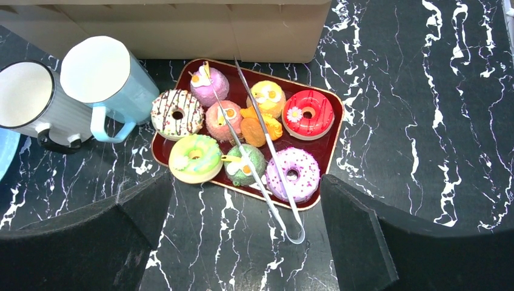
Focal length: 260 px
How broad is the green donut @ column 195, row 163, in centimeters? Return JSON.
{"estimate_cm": 6.4}
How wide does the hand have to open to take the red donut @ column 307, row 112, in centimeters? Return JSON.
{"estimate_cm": 6.5}
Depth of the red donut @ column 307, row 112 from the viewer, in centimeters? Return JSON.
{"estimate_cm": 36.5}
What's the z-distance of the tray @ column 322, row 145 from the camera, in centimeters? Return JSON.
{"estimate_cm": 36.1}
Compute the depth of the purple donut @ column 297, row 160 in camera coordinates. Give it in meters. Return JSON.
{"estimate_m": 0.328}
